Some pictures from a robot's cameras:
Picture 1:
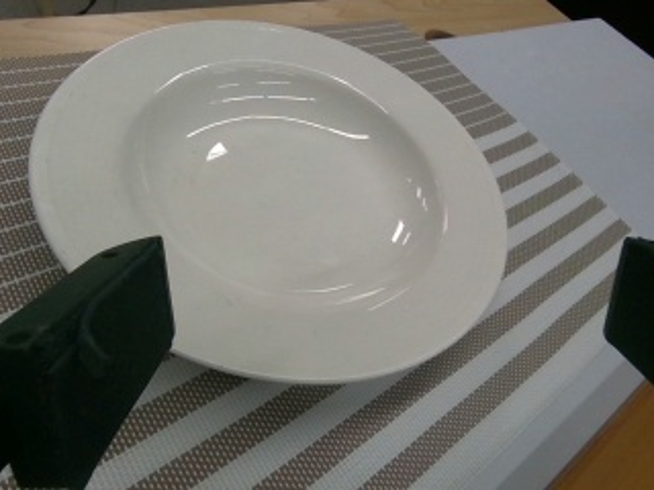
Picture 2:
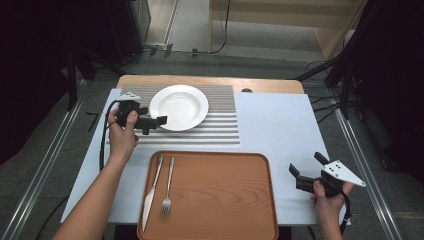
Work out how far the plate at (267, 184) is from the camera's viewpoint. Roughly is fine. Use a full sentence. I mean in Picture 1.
The picture puts the plate at (267, 184) at a depth of 0.23 m.
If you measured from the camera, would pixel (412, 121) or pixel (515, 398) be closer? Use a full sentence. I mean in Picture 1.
Of pixel (412, 121) and pixel (515, 398), the camera is closer to pixel (515, 398).
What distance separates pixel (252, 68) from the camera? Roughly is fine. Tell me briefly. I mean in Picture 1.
Measured from the camera, pixel (252, 68) is 0.25 m away.
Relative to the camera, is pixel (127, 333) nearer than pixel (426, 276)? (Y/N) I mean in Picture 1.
Y
